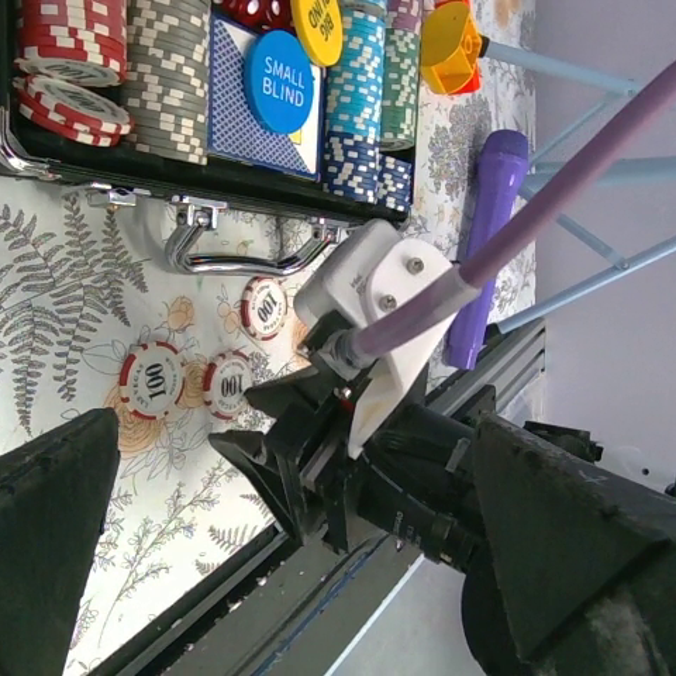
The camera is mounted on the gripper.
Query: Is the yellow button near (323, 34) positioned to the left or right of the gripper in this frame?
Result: right
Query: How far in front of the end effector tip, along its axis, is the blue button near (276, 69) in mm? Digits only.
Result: 224
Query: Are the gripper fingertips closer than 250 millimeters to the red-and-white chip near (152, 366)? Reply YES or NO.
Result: YES
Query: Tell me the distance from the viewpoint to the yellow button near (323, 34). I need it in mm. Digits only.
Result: 330
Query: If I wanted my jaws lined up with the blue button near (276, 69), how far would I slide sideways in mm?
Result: 9 left
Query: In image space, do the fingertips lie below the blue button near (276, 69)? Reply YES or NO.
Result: YES
